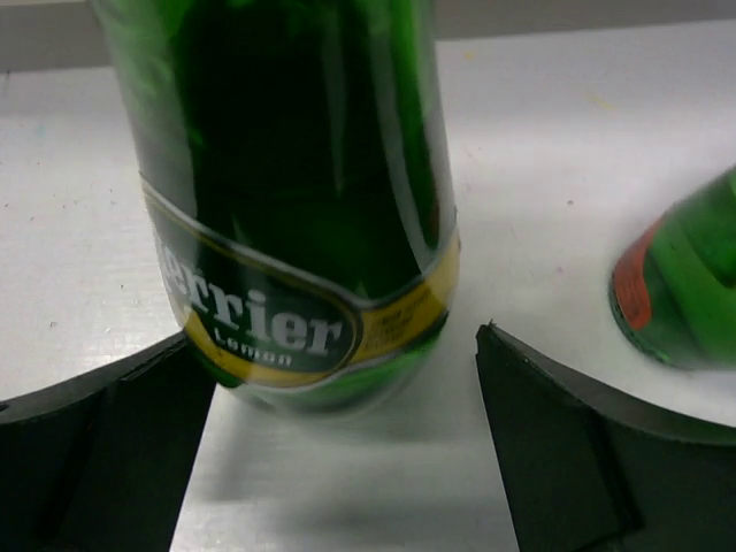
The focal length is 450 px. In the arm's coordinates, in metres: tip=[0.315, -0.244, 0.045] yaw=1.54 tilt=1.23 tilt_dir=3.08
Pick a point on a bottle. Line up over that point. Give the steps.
Bottle: at (673, 284)
Going straight down, the gripper lands at: (343, 350)
Error right in the picture ≈ 0.108 m
Error up in the picture ≈ 0.016 m
Picture right, in the arm's axes = (cos(yaw), sin(yaw)) = (cos(1.54), sin(1.54)) = (0.031, 1.000)
Picture up, in the arm's axes = (-sin(yaw), cos(yaw)) = (-1.000, 0.031)
Move = error right * picture right + error up * picture up = 0.108 * (0.031, 1.000) + 0.016 * (-1.000, 0.031) = (-0.013, 0.108) m
Goal = tip + move = (0.315, -0.244) + (-0.013, 0.108) = (0.302, -0.136) m
Distance to move = sqrt((-0.013)^2 + 0.108^2) = 0.109 m
Lined up before moving (within 0.02 m)? 0.109 >= 0.02, so no
